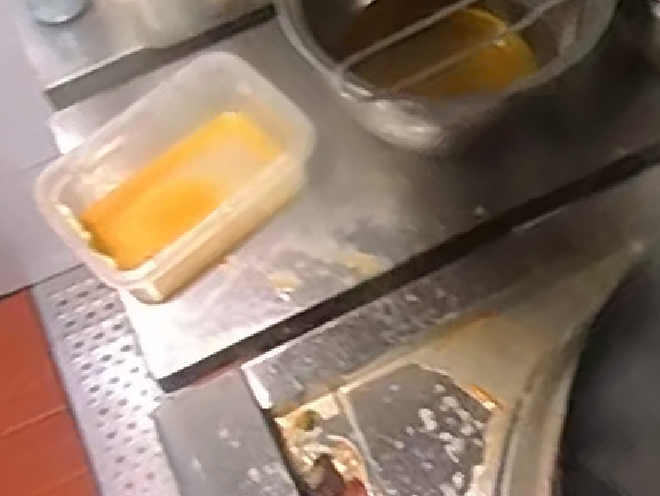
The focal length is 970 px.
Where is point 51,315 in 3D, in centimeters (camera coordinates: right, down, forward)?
(-48.7, 11.8, 173.2)

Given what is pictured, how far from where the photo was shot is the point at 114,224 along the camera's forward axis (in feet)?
2.784

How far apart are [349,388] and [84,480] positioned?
0.956 m

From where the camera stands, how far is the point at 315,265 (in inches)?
32.26

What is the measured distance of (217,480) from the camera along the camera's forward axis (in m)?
0.739

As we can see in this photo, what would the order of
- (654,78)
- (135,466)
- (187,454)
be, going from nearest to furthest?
(187,454) → (654,78) → (135,466)

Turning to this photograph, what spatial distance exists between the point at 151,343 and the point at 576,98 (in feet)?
1.393

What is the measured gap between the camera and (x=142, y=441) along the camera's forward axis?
163.1 centimetres

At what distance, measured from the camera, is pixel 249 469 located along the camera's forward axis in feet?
2.420

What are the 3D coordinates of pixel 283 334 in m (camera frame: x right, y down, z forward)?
(-0.038, 0.071, 0.799)

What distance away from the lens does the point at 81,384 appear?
1.681 m

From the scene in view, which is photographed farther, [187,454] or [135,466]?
[135,466]

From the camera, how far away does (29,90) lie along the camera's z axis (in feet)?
4.983

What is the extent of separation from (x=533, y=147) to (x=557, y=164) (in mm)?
26

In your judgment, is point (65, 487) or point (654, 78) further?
point (65, 487)

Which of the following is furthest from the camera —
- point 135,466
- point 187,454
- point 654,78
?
point 135,466

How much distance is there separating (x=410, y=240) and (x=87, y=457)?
3.252 ft

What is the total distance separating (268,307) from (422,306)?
127mm

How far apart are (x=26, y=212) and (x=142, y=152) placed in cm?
83.9

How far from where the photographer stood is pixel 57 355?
5.571 feet

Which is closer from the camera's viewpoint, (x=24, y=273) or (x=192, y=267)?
(x=192, y=267)

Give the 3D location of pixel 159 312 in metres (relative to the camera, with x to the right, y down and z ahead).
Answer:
(-0.139, 0.053, 0.803)

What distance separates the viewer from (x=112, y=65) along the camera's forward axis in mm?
977
